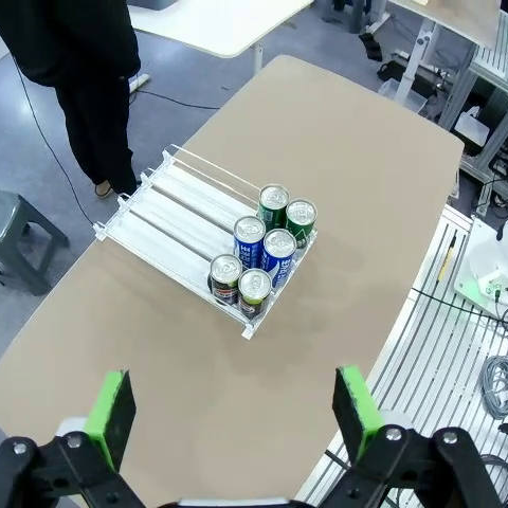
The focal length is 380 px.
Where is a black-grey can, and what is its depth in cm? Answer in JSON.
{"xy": [302, 212], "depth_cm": 61.7}
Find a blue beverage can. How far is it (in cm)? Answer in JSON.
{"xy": [278, 242], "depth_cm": 59.1}
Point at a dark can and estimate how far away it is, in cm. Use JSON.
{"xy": [255, 280], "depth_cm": 58.3}
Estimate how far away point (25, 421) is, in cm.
59.4
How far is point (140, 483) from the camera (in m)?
0.557
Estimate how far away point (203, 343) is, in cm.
66.7
